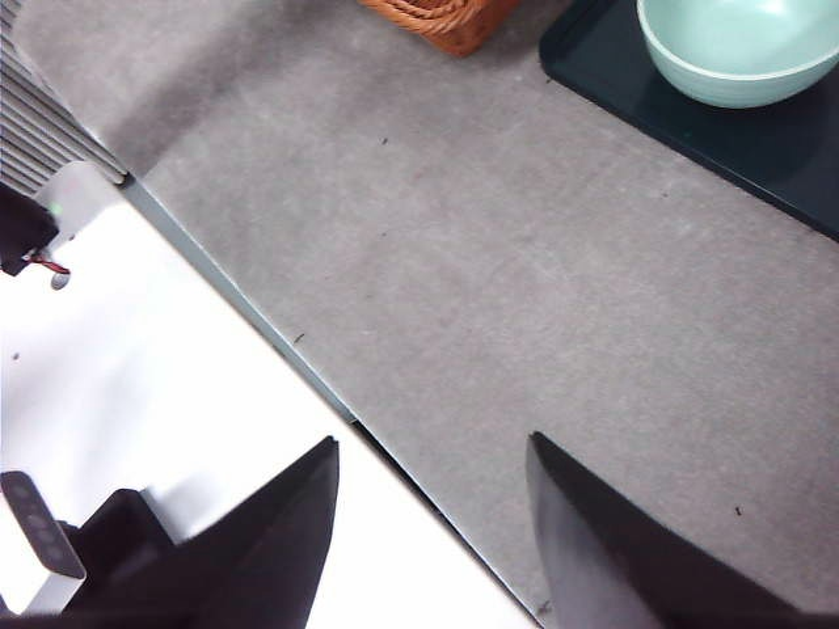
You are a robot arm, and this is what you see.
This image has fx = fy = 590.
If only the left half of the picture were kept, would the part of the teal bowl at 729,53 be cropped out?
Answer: yes
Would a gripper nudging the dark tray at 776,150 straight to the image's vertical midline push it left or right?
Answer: left
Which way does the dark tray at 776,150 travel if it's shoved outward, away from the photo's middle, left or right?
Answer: right
